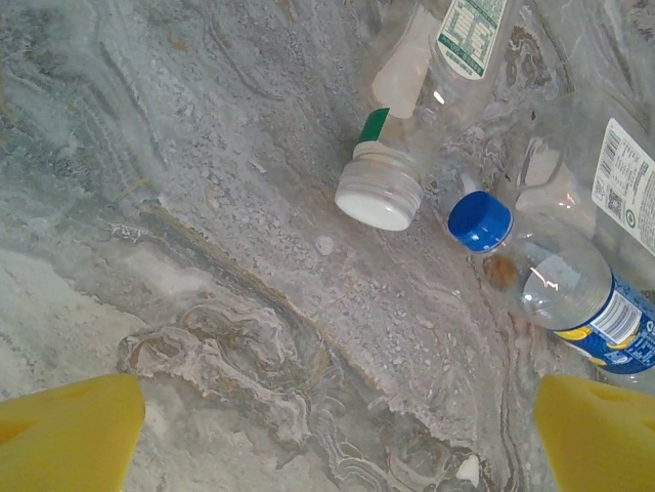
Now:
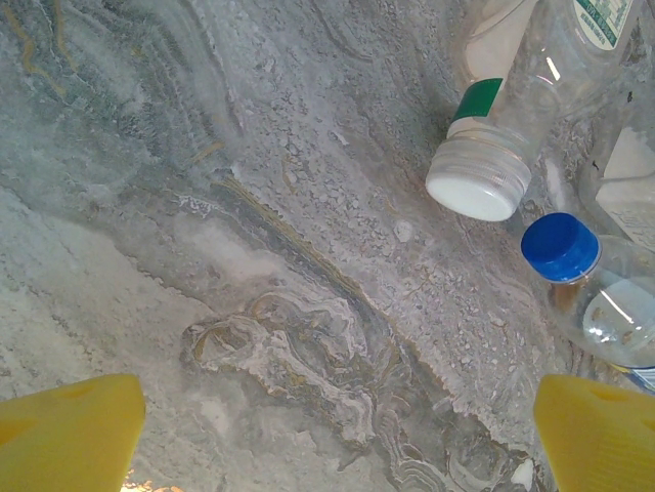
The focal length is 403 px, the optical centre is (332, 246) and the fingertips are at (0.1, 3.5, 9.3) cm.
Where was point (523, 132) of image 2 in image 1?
[410, 153]
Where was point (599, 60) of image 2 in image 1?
[468, 89]
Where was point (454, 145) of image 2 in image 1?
[355, 166]
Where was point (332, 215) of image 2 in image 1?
[254, 234]
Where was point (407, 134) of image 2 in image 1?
[322, 160]
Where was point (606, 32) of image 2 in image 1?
[472, 65]
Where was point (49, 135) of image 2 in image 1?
out of view
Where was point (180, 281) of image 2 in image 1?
[115, 298]
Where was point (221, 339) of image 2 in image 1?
[155, 349]
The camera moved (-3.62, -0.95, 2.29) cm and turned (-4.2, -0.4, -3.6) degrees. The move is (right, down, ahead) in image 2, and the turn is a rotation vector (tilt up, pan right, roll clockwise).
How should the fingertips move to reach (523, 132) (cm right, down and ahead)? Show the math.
In image 1: (410, 153)
Lens distortion: small
Corrected for the turn = (410, 153) rotated by (4.2, 0.4, 3.6) degrees = (421, 126)
Disparity in x = 421 - 523 = -102 px
Pixels from centre = 421 - 332 = 89 px
Depth = (focal length · move right - pixels from centre · move ahead) / disparity = (403 · (-3.62) - 89 · 2.29) / (-102) = (-1458.86 - 203.81) / (-102) = -1662.67 / (-102) = 16.3 cm
Right of the camera = (x - centre x) · depth / focal length = (523 - 332) · 16.3 / 403 = 7.7 cm
Down from the camera = (y - centre y) · depth / focal length = (132 - 246) · 16.3 / 403 = -4.6 cm
From the fingertips = (right, down, depth) - fingertips = (7.7, -4.6, 16.3) - (0.1, 3.5, 9.3) = (7.6, -8.1, 7.0) cm
Between the fingers? no
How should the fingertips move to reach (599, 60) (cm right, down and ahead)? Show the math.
In image 1: (468, 89)
Lens distortion: small
Corrected for the turn = (468, 89) rotated by (4.2, 0.4, 3.6) degrees = (486, 63)
Disparity in x = 486 - 599 = -113 px
Pixels from centre = 486 - 332 = 154 px
Depth = (focal length · move right - pixels from centre · move ahead) / disparity = (403 · (-3.62) - 154 · 2.29) / (-113) = (-1458.86 - 352.66) / (-113) = -1811.52 / (-113) = 16.0 cm
Right of the camera ≈ 10.8 cm
Down from the camera ≈ -7.5 cm
From the fingertips = (right, down, depth) - fingertips = (10.8, -7.5, 16.0) - (0.1, 3.5, 9.3) = (10.7, -11.0, 6.7) cm
Between the fingers? no
